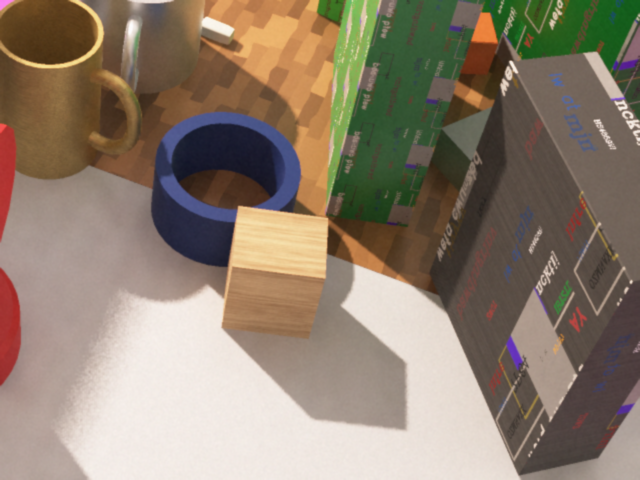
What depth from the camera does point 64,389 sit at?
78.4cm

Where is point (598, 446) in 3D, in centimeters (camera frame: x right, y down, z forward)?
(17.3, 12.8, 79.9)

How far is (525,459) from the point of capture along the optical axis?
0.784 m

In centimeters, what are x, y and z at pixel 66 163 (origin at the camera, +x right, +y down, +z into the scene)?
(-17.2, -5.2, 87.6)

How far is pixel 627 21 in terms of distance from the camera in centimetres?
87.5

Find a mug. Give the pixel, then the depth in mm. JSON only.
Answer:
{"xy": [150, 40], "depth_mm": 908}

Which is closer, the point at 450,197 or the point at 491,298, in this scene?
the point at 491,298

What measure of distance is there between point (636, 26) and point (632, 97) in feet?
0.266

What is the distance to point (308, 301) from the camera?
2.641ft

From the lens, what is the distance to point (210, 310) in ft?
2.750

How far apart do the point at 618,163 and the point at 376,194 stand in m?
0.226

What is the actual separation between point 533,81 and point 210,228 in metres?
0.234

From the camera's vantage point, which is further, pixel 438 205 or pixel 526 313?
pixel 438 205

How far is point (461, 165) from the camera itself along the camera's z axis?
3.030ft

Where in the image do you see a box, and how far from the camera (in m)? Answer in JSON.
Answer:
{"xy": [550, 261], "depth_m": 0.718}

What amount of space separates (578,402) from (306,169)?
286 mm

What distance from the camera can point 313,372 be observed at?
82.1cm

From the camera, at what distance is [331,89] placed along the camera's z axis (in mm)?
983

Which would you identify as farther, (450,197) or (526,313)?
(450,197)
